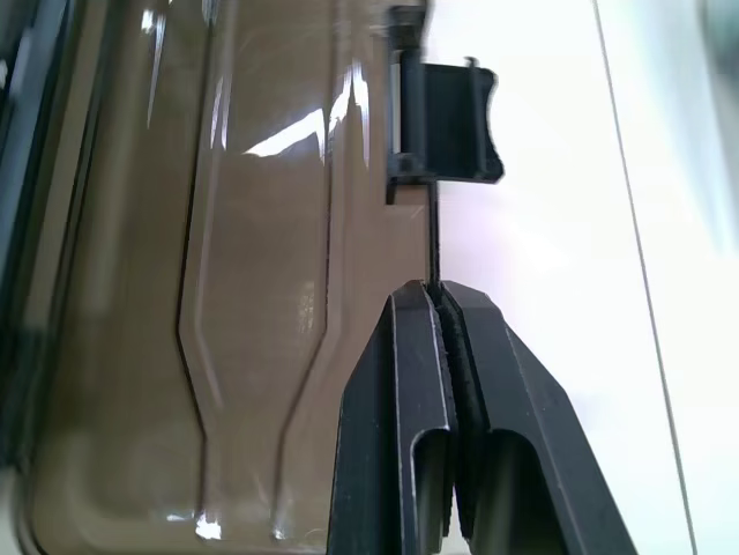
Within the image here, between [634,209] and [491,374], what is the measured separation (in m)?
0.218

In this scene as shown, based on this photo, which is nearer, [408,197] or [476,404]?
[476,404]

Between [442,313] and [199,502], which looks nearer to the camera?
[442,313]

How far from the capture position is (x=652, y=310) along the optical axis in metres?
0.221

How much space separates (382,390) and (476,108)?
0.083 metres

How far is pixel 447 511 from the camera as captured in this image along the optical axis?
6.4 cm

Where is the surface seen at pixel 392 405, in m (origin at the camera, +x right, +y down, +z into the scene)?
(0.004, 0.017, 0.061)

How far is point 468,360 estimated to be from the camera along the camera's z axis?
0.217 ft

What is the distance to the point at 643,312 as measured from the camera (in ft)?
0.712

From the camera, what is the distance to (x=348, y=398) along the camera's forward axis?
0.212 ft

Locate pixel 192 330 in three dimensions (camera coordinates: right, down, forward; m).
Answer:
(-0.047, 0.015, 0.125)

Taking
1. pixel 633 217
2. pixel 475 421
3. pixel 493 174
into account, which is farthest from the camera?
pixel 633 217

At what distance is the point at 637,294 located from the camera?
219 millimetres

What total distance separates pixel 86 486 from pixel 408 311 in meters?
0.101

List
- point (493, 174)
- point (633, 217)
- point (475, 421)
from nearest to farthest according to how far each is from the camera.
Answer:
1. point (475, 421)
2. point (493, 174)
3. point (633, 217)

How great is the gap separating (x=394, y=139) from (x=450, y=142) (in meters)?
0.014

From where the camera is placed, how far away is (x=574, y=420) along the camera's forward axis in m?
0.061

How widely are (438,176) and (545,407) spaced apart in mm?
66

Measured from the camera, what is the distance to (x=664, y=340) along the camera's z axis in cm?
21.9

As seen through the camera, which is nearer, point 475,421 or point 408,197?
point 475,421

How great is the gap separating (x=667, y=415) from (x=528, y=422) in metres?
0.193

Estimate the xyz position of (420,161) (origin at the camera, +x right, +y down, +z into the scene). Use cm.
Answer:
(1.4, -2.8, 11.2)

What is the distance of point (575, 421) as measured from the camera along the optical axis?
61 mm
